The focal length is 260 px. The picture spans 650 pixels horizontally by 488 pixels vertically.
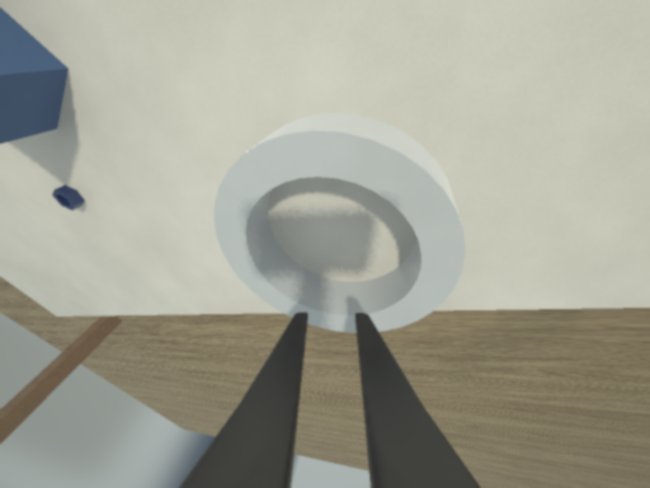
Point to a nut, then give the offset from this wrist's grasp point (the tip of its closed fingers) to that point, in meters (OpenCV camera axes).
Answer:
[69,193], offset (-0.156, -0.060, 0.048)

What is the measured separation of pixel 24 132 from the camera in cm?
11.8

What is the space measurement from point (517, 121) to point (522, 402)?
211.9cm

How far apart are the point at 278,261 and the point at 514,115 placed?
0.12 m

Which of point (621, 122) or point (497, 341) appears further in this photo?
point (497, 341)

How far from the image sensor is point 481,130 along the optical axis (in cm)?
8.8

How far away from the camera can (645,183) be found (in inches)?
3.42

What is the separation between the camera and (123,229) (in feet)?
0.56

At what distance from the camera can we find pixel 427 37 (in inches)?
3.04

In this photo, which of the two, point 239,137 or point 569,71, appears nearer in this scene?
point 569,71

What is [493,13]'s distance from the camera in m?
0.07

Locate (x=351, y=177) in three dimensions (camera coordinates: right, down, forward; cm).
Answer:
(0.9, -2.2, 8.5)

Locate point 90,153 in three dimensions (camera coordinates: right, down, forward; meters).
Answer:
(-0.125, -0.049, 0.137)

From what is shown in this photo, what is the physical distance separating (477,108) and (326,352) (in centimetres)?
184.2

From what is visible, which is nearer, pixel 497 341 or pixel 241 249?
pixel 241 249

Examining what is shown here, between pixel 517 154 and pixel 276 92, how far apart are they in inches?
3.56

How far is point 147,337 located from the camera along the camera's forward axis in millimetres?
2353

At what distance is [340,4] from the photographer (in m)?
0.08
